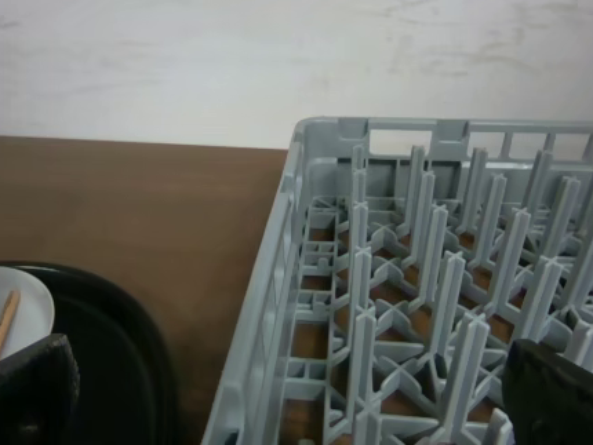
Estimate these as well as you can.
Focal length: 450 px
Please tell me the depth of the chopstick at (2, 334) as seen from the camera. Measure in m. Reply in plain English. -> Looking through the camera, the chopstick at (2, 334) is about 0.316m away.
Please tell me the depth of the black tray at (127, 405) as seen from the camera. Measure in m. Reply in plain English. -> Looking through the camera, the black tray is about 0.280m away.
Calculate the tool-frame translation, excluding approach, that aligns the gripper with the black tray. Measure in m. Reply in plain English. -> To face the black tray head-on, the hand should translate 0.101m left and 0.166m down.
